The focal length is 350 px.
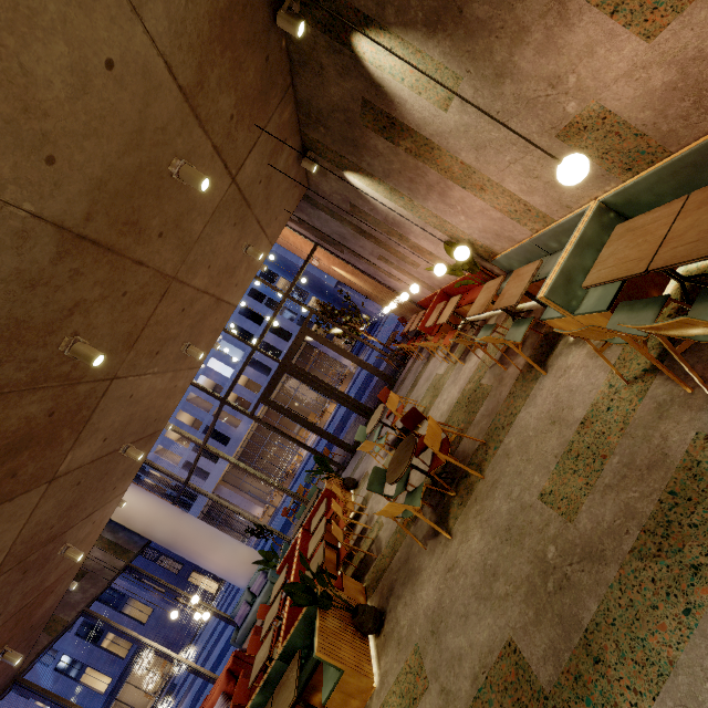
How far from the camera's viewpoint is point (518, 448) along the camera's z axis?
4000 mm

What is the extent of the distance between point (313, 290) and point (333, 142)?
140 ft

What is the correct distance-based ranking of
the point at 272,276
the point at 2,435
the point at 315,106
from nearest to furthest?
the point at 2,435 → the point at 315,106 → the point at 272,276

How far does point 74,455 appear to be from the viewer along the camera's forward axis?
4699 mm

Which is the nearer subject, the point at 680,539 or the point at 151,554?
the point at 680,539

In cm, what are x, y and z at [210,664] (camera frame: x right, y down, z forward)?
(-729, 1579, 1802)

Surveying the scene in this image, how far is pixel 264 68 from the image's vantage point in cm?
393

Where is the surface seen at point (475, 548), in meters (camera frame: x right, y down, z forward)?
(1.29, 2.06, 3.76)

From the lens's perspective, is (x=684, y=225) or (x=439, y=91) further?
(x=439, y=91)

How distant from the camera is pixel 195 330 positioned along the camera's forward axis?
6.17 metres

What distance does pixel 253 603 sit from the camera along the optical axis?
36.6 feet

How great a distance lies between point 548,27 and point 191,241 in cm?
407

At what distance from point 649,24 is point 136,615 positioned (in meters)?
59.4

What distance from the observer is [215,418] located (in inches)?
467

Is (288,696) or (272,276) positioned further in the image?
(272,276)

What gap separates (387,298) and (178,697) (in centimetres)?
2838

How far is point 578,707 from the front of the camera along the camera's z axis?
84.0 inches

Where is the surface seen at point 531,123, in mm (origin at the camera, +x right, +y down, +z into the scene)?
(1663, -2161, 3316)

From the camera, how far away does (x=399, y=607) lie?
4.45 m

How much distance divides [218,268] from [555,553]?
18.3 feet

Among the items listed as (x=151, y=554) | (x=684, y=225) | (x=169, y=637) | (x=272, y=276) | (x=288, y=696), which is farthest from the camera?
(x=272, y=276)

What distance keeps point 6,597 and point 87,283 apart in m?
5.25

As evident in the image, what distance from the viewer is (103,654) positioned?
35.6 meters
